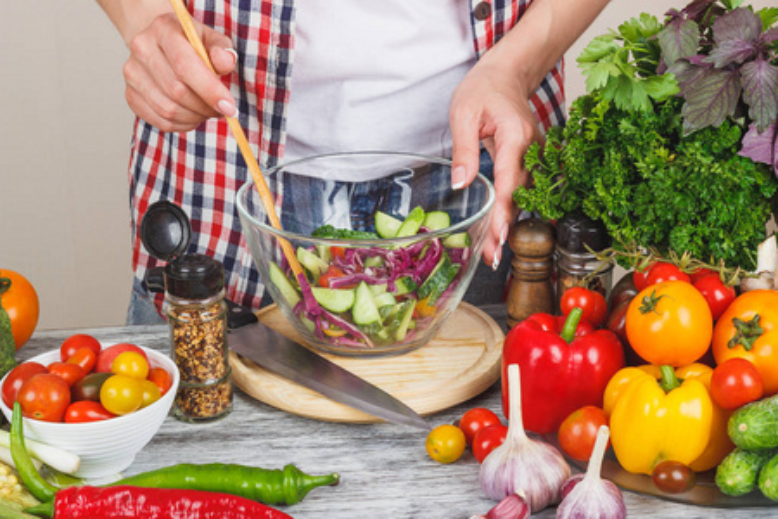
The breadth of the jar of spices at (191, 313) is about 4.7 cm.
Measured across, the red bell pepper at (559, 367) comes to 9.0 cm.
The actual length of the wooden pepper grinder at (531, 269) is close to 8.8 cm.
The true width of the yellow bell pepper at (657, 419) is 7.8 cm.
